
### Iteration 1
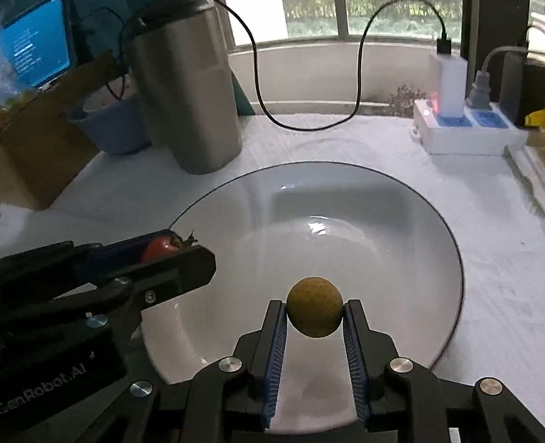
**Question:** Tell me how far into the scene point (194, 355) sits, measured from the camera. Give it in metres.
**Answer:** ~0.144 meters

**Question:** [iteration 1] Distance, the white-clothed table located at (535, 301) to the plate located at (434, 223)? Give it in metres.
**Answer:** ~0.084 meters

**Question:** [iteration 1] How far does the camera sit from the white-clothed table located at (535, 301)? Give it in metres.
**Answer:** ~0.120 meters


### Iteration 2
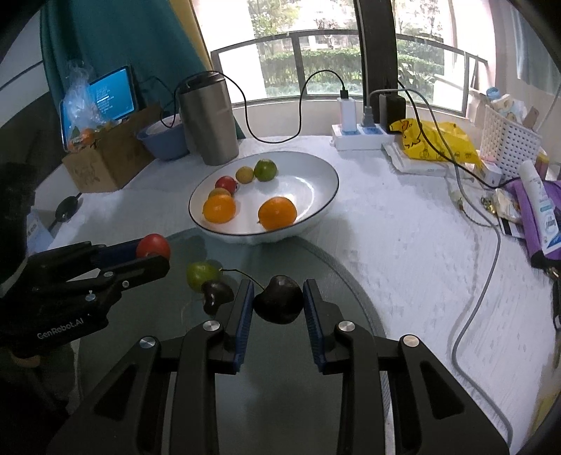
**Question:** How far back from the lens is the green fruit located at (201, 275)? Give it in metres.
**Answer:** ~0.173 meters

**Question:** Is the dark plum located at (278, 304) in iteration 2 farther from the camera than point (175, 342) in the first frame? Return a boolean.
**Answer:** false

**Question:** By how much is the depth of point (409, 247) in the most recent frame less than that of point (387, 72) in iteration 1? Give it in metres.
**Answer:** 1.296 meters

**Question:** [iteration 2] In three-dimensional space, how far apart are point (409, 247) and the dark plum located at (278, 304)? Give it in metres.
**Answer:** ~0.150 meters

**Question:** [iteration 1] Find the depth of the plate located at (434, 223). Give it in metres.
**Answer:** ~0.150 meters

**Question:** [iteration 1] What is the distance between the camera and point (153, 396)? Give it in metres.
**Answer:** ~0.065 meters

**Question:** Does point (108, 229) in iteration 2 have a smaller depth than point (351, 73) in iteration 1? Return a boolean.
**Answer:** true

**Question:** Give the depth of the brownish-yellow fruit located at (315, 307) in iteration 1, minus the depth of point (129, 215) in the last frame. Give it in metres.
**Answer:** -0.196 meters

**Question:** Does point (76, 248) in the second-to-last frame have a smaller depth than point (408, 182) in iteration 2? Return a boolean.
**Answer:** true

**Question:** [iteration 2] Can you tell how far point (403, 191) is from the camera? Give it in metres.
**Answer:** ~0.239 meters

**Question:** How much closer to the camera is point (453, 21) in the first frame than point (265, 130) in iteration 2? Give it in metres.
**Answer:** 0.690 meters

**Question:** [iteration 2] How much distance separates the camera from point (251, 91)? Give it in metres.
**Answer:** ~1.690 meters

